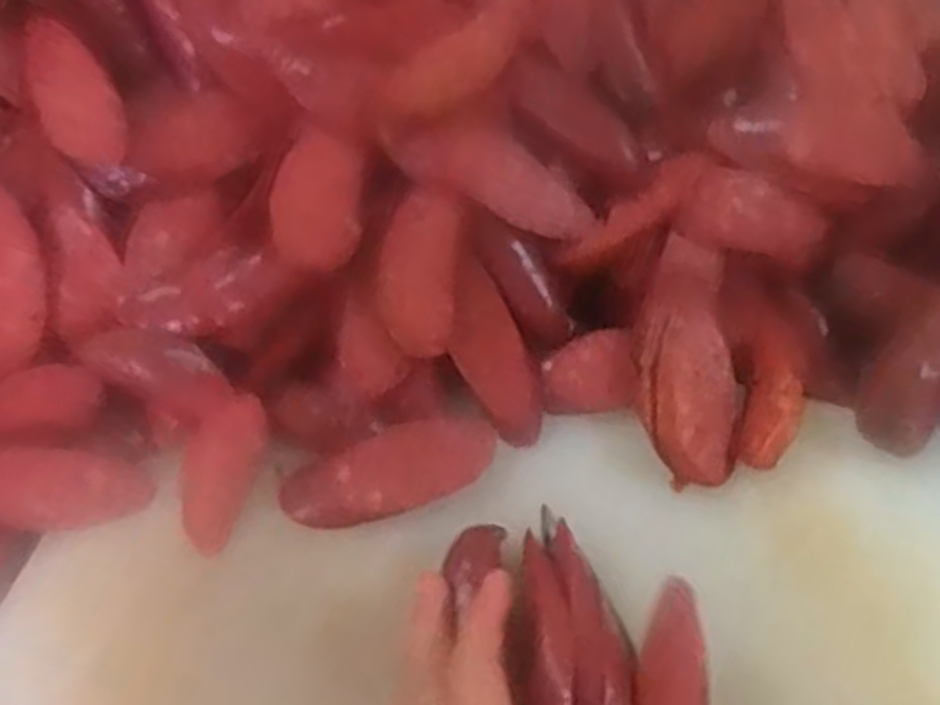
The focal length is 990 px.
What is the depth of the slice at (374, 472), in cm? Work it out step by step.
Edges: (284, 512), (495, 433)
Physical span: about 10.4 cm
Span in pixels = sqrt((495 - 284)^2 + (512 - 433)^2) = 225 px
Depth = focal length * physical span / span in pixels = 990 * 10.4 / 225 = 45.8 cm
